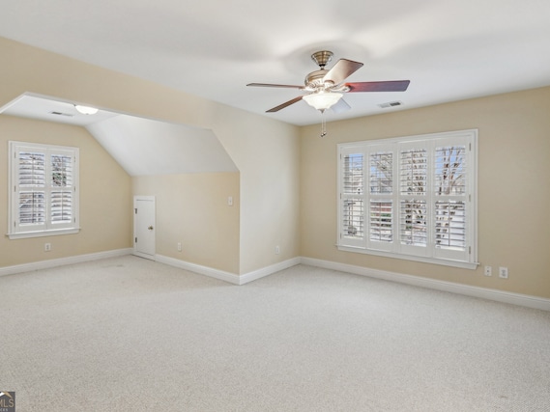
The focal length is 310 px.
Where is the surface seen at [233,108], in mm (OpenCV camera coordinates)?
(-570, -1327, 4195)

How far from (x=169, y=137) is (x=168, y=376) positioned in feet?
10.7

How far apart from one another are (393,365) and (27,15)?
3.57 metres

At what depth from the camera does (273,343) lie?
2681 millimetres

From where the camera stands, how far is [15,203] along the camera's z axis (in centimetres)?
465

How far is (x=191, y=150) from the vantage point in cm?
442

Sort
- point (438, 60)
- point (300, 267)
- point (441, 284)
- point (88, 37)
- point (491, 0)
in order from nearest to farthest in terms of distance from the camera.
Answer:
point (491, 0) < point (88, 37) < point (438, 60) < point (441, 284) < point (300, 267)

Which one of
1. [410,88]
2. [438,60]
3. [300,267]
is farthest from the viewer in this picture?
[300,267]

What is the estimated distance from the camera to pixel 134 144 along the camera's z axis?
16.7ft

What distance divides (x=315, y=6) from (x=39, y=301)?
13.5ft

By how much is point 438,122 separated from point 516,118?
795 mm

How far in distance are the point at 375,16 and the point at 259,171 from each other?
2830 millimetres

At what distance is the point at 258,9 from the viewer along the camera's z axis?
6.48ft

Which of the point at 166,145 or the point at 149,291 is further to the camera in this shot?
the point at 166,145

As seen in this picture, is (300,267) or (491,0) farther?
(300,267)

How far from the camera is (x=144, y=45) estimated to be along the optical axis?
243 cm

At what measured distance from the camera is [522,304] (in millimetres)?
3661

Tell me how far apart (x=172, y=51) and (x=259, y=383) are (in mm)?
2645

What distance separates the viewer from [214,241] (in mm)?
4681

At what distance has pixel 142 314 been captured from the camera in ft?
10.6

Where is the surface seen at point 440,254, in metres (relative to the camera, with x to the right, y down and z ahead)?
(2.16, 0.63, 4.14)

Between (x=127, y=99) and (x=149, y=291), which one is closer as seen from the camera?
(x=127, y=99)

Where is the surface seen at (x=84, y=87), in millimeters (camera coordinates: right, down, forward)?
(-1720, -1072, 2728)
